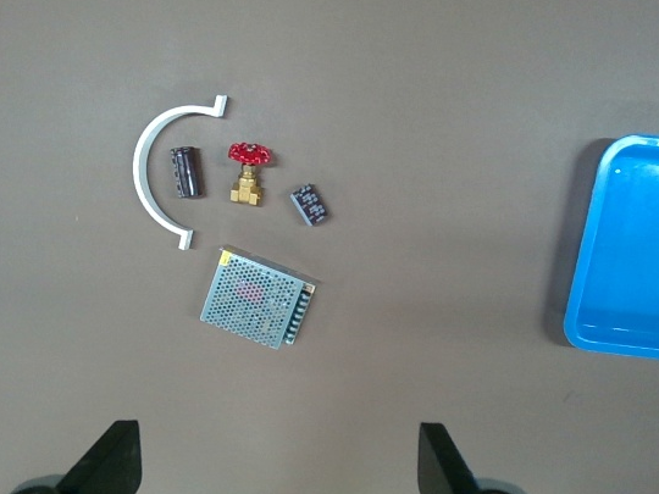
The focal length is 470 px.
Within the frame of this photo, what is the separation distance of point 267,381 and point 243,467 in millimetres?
144

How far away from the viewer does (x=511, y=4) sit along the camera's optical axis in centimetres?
56.9

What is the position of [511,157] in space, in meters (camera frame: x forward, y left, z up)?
(0.596, -0.224, 0.109)

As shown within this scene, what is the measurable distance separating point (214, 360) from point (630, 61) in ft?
2.096

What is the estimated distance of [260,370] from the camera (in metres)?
0.649

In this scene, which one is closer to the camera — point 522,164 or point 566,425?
point 522,164

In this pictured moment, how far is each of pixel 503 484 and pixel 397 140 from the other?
502 millimetres

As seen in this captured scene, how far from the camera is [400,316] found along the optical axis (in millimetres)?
631

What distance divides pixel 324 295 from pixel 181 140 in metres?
0.273

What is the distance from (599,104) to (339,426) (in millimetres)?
529

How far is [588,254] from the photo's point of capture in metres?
0.578

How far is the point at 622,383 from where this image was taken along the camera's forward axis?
637 mm

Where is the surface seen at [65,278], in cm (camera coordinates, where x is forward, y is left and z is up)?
(63.7, 36.7, -4.4)

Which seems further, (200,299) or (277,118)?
(200,299)

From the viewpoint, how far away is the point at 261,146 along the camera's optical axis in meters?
0.581

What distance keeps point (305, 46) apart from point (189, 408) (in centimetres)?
51.0

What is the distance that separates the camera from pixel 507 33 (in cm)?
57.4

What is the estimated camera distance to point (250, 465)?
673 millimetres

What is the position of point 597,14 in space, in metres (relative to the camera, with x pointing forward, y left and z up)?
(0.568, -0.308, 0.268)

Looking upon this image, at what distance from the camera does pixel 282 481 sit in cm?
67.5

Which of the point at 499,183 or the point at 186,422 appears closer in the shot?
the point at 499,183
